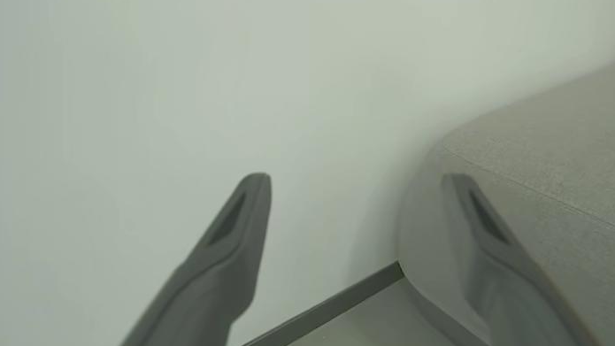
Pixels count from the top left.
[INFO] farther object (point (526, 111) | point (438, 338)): Point (438, 338).
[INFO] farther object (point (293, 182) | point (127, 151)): Point (293, 182).
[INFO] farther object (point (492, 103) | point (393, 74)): Point (492, 103).
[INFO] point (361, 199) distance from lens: 65 cm.
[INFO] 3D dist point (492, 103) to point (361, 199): 31 cm.
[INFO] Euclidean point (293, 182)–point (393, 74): 20 cm.
